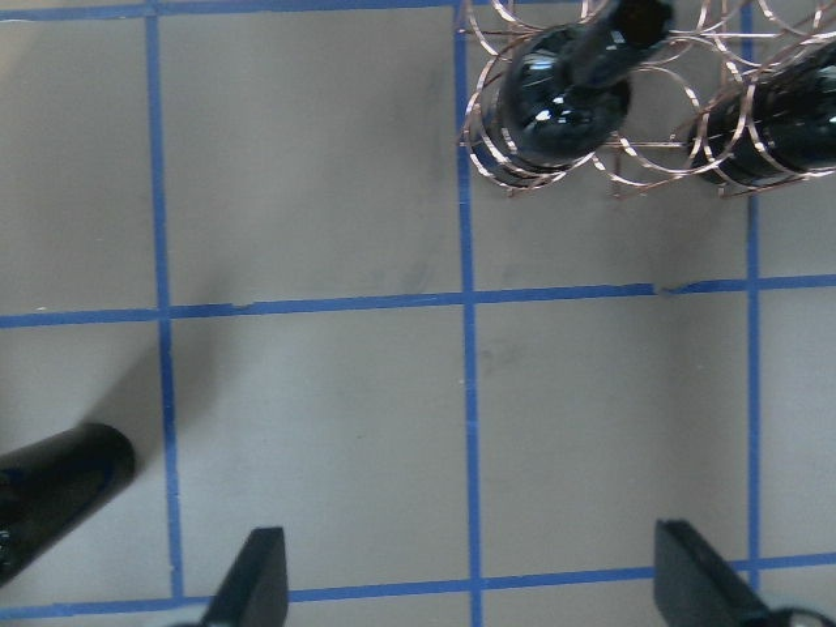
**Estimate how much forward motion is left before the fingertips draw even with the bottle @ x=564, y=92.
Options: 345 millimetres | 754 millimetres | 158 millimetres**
158 millimetres

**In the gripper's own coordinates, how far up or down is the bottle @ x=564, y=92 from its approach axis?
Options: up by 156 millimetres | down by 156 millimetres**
up by 156 millimetres

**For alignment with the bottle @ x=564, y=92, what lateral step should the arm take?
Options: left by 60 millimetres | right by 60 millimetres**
right by 60 millimetres

